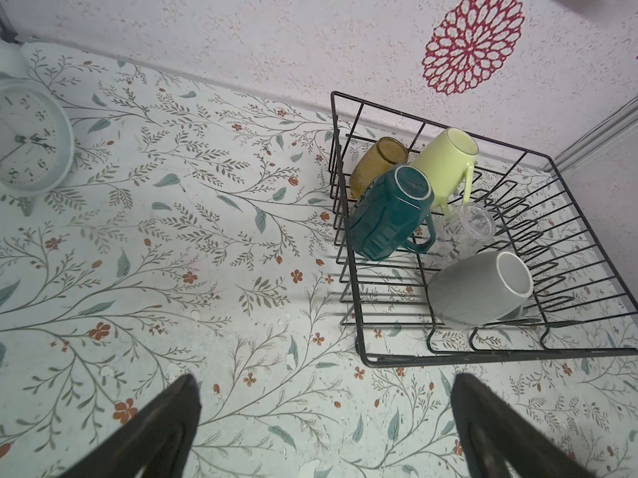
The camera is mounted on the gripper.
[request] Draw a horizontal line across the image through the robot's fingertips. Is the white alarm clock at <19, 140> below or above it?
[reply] above
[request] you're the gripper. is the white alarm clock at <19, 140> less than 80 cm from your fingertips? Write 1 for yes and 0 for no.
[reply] 1
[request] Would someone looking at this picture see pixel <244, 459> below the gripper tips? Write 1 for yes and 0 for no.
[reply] 1
